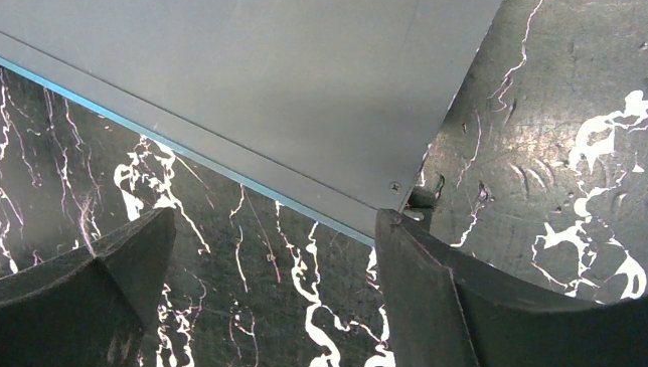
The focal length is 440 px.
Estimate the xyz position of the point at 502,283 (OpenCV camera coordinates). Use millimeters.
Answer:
(33, 19, 85)

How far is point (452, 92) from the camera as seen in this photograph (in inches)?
6.98

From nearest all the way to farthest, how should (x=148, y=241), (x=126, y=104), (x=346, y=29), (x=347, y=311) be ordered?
(x=148, y=241), (x=346, y=29), (x=126, y=104), (x=347, y=311)

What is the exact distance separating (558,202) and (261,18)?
0.170 m

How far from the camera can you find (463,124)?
0.224 m

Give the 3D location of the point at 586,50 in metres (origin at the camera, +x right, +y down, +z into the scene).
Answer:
(0.115, -0.059, 0.196)

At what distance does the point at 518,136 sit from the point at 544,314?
184 mm

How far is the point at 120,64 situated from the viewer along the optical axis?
0.221 m

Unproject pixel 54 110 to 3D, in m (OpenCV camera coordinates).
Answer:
(-0.199, -0.054, 0.306)

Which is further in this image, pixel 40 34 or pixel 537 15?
pixel 40 34

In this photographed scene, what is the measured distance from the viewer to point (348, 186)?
208mm

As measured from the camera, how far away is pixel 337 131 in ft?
0.651

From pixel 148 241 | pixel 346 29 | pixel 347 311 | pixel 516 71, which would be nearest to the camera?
pixel 148 241

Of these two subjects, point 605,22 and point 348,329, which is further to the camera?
point 348,329

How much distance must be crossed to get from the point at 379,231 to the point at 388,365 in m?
0.191

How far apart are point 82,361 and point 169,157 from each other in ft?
0.725

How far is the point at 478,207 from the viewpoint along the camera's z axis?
0.239 metres

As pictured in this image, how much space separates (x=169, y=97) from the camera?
219 millimetres

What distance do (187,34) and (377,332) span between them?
21.6cm

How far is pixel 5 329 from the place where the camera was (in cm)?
6.0

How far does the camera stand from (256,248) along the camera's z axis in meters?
0.296

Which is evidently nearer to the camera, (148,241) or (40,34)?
(148,241)

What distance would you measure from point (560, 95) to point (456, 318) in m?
0.166
